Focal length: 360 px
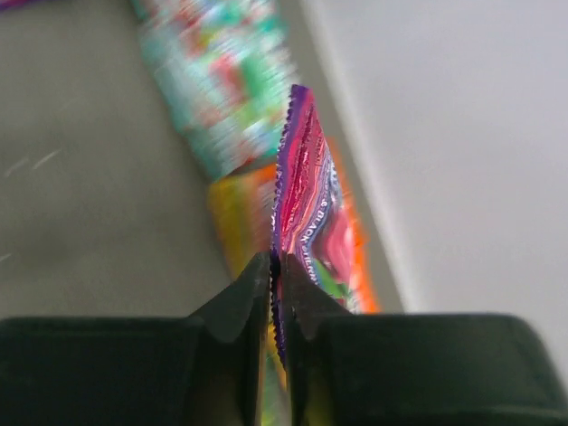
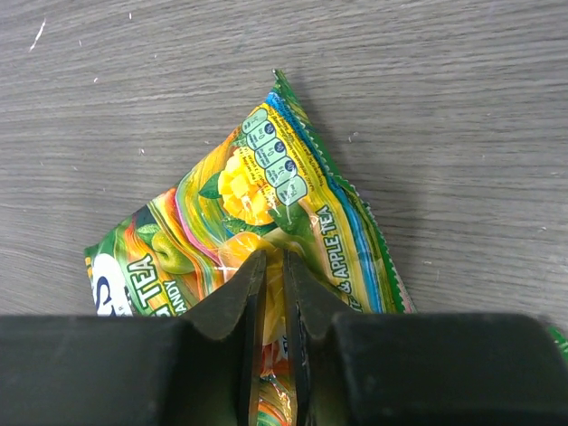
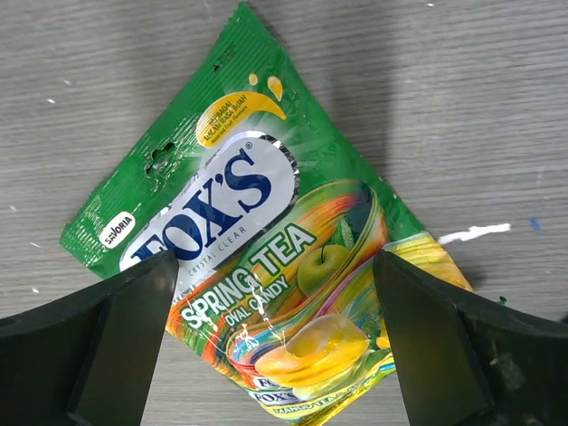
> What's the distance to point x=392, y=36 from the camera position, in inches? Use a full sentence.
The distance between the lens and point x=392, y=36 is 4.9 inches.
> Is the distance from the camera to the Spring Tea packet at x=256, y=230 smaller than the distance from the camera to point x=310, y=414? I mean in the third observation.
Yes
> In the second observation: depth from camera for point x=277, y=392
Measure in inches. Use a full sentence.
The distance from the camera to point x=277, y=392 comes out to 5.3 inches.
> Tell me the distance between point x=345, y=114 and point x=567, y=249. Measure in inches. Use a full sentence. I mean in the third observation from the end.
Point x=345, y=114 and point x=567, y=249 are 12.2 inches apart.
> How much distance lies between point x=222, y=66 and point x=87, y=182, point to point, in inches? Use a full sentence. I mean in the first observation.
The real-world distance between point x=222, y=66 and point x=87, y=182 is approximately 5.6 inches.
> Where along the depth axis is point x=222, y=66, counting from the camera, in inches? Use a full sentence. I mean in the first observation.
Point x=222, y=66 appears at a camera distance of 11.5 inches.
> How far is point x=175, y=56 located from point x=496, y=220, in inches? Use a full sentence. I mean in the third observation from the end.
A string stretched from point x=175, y=56 to point x=496, y=220 would measure 16.0 inches.
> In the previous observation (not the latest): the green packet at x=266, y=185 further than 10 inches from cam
No
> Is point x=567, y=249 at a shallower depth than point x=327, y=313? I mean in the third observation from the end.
No
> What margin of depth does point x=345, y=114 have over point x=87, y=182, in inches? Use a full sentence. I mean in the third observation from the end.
The difference in camera distance, point x=345, y=114 minus point x=87, y=182, is 10.1 inches.
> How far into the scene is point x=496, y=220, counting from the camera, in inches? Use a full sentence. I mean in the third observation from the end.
Judging by eye, point x=496, y=220 is 17.3 inches from the camera.
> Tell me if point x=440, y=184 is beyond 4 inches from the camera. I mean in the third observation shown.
Yes
